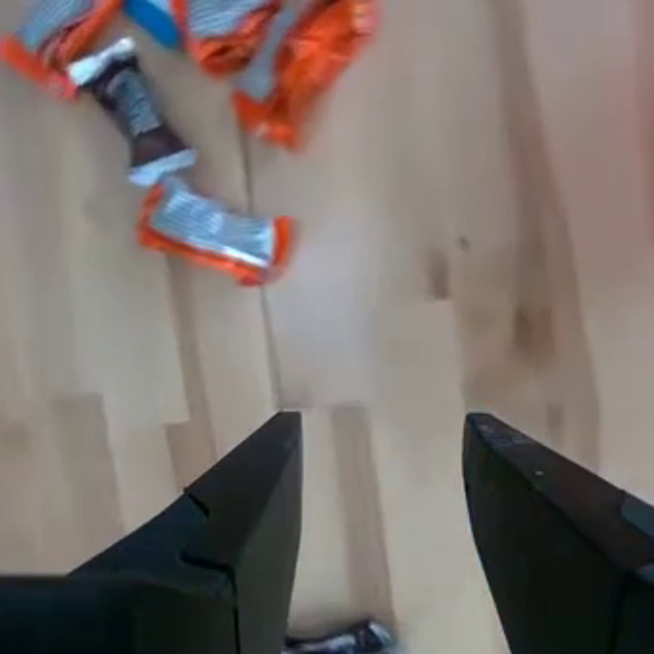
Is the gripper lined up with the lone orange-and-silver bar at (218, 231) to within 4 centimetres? no
